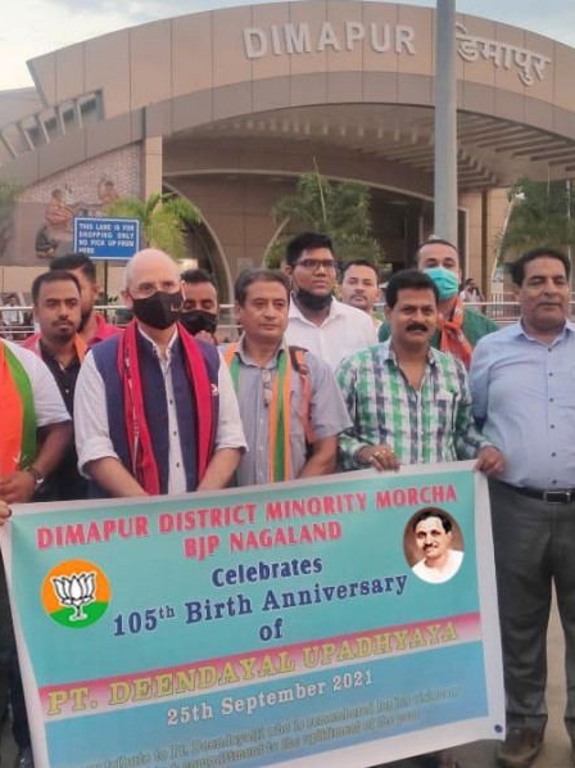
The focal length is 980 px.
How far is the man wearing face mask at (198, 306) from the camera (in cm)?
473.8
